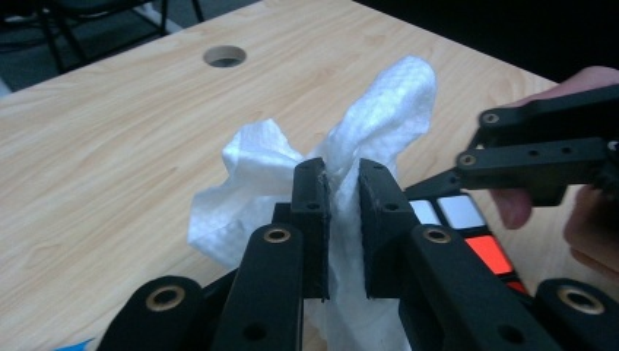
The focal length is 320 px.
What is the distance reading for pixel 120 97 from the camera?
0.31m

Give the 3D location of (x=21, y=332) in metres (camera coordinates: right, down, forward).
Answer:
(-0.161, 0.087, 0.176)

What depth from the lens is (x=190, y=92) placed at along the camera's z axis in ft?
1.05

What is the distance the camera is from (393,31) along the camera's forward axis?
1.428 feet

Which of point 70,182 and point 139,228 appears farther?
point 70,182

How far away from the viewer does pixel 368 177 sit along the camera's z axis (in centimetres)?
9.1

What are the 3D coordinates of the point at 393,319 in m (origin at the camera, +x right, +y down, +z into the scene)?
(0.022, 0.038, 0.084)

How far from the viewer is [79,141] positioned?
270mm

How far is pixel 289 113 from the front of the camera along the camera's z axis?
31.1 centimetres

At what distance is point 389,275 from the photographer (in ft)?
0.26

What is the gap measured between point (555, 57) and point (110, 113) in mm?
579

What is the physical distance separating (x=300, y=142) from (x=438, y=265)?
23.2 cm

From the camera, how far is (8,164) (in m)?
0.25

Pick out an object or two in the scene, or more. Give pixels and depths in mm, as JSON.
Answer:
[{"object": "crumpled white wipe", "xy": [378, 103], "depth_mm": 102}]

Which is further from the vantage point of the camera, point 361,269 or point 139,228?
point 139,228

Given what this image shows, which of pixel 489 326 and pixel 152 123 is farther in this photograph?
pixel 152 123

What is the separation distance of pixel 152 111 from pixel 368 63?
245 mm

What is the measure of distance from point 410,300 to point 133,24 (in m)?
1.83
